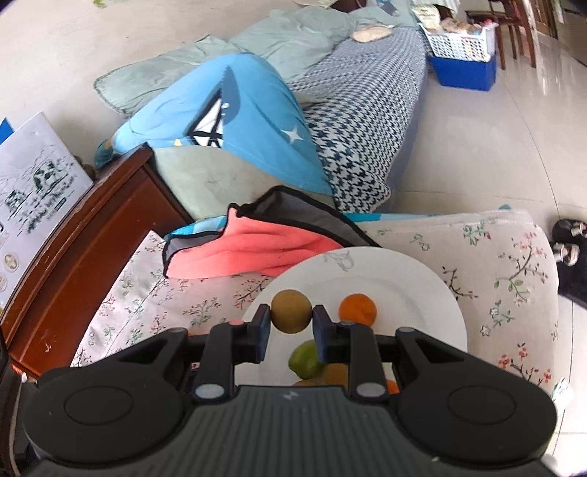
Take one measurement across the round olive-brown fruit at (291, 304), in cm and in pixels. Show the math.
Actual size ≈ 2.4 cm
Endpoints: (291, 289), (291, 333)
Size in pixels = 333 - 289 = 44 px
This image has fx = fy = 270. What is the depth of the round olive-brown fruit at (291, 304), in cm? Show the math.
Distance from the camera = focal length * actual size / size in pixels = 270 * 2.4 / 44 = 14.7 cm
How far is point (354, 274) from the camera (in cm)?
25.5
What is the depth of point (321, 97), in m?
0.528
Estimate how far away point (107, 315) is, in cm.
37.7
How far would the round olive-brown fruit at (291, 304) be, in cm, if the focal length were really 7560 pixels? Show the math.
Distance from the camera = focal length * actual size / size in pixels = 7560 * 2.4 / 44 = 412.4 cm
